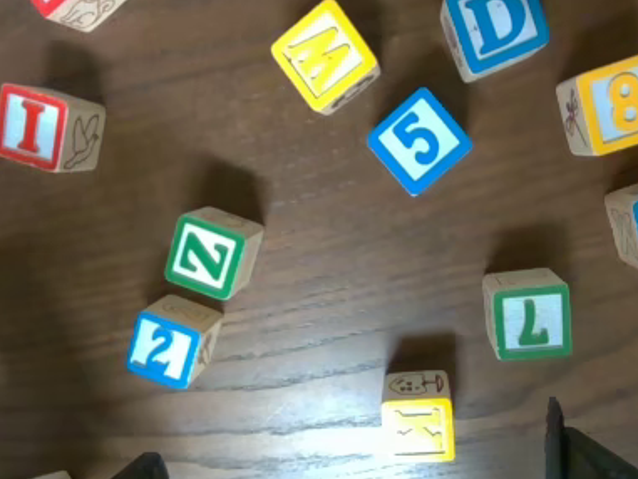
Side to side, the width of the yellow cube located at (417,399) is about 3.0 cm.
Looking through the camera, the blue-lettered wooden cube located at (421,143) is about 20.4 cm away.
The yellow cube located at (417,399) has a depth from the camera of 23.0 cm.
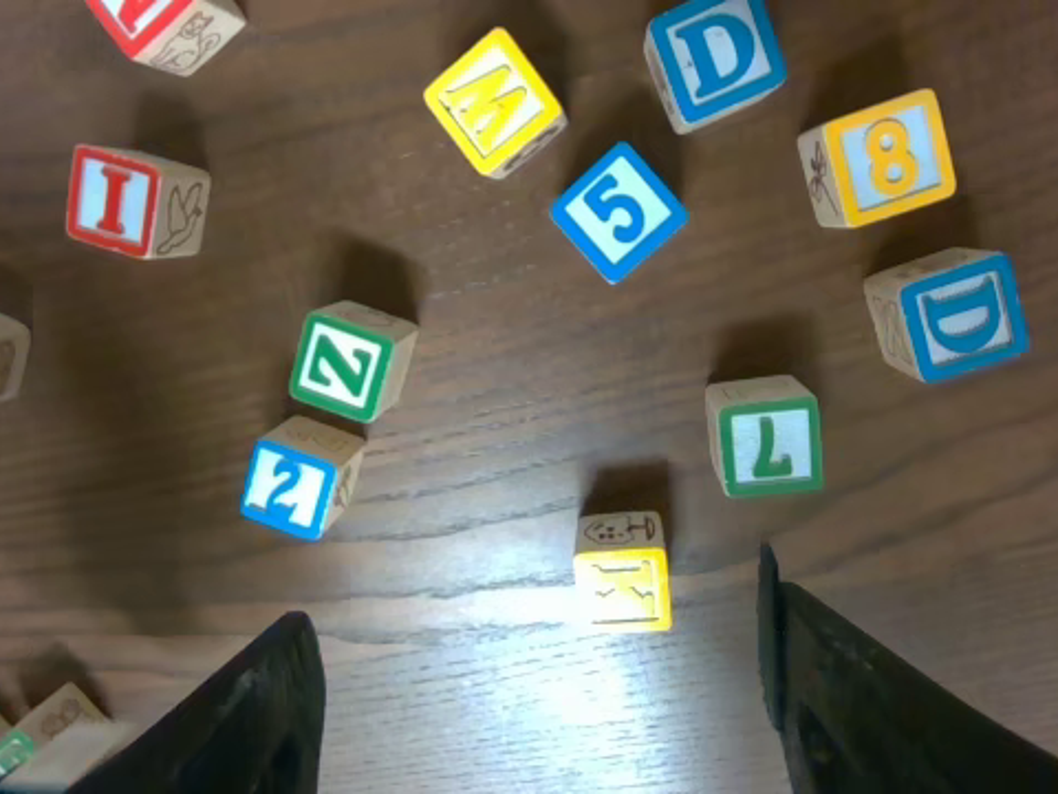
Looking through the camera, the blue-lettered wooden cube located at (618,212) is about 20.6 cm away.
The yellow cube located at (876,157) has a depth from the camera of 19.3 cm.
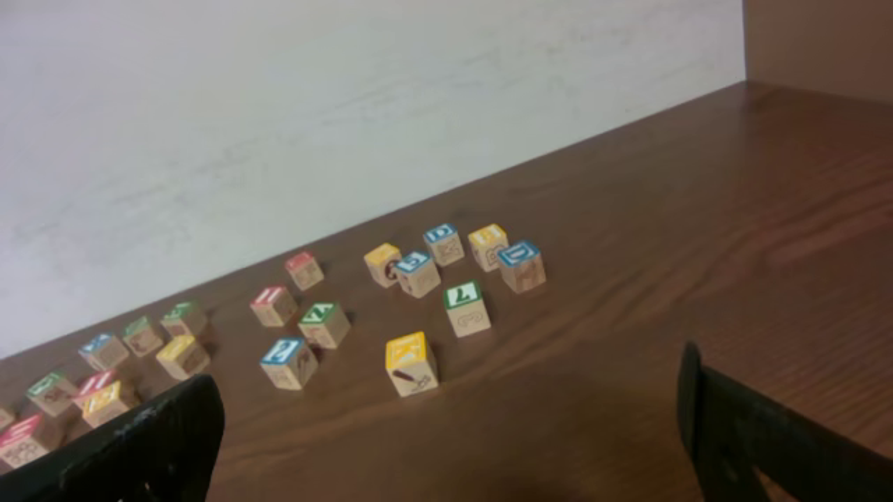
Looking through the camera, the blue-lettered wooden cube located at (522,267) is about 38.5 cm away.
